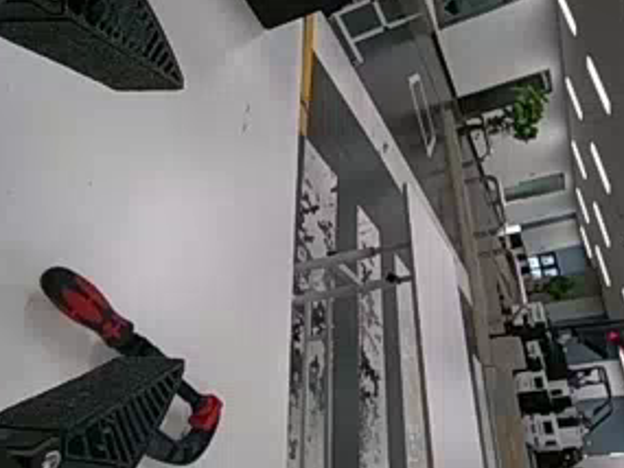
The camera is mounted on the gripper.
Input: I'm trying to figure out if the point at (88,357) or the point at (318,337) is closer to the camera. Which?
(a) the point at (318,337)
(b) the point at (88,357)
Output: b
Input: depth of the clamp near (86,300)
(a) 34 centimetres
(b) 10 centimetres
(c) 23 centimetres
(d) 15 centimetres
Output: a
Input: Determine whether the point at (355,138) is located at a distance greater than 300 centimetres from the camera.
(a) Yes
(b) No
Output: a
Input: Depth of the point at (557,294) from the viewer?
(a) 2542 centimetres
(b) 5461 centimetres
(c) 1183 centimetres
Output: c
Input: How far is the point at (353,213) from where the picture was taken?
(a) 117 centimetres
(b) 315 centimetres
(c) 192 centimetres
(d) 516 centimetres
Output: b
Input: Pick the nearer of the point at (261,383) and the point at (318,340).
(a) the point at (261,383)
(b) the point at (318,340)
Output: a
